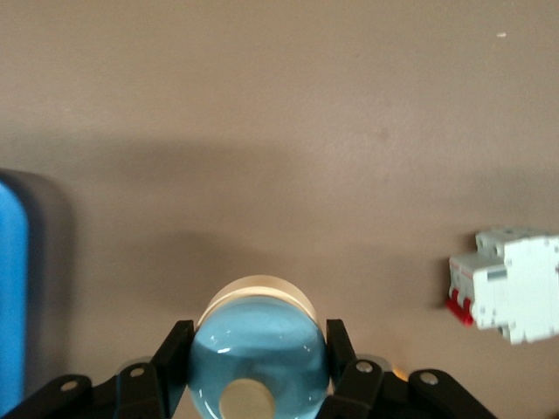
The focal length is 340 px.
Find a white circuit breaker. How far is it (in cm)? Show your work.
Pixel: (509, 284)
Opposite edges: (503, 228), (503, 337)
Span in the image = 337 - 228 = 109 px
Real span: about 8.1 cm
Distance = focal length * real span / span in the image = 340 * 8.1 / 109 = 25.3 cm
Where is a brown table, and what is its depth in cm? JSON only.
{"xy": [279, 113], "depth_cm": 24.7}
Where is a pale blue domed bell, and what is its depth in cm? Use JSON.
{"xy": [258, 357], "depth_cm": 12.1}
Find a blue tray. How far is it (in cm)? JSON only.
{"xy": [10, 289], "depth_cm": 23.6}
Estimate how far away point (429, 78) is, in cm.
24.4
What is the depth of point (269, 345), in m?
0.123
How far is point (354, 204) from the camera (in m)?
0.259
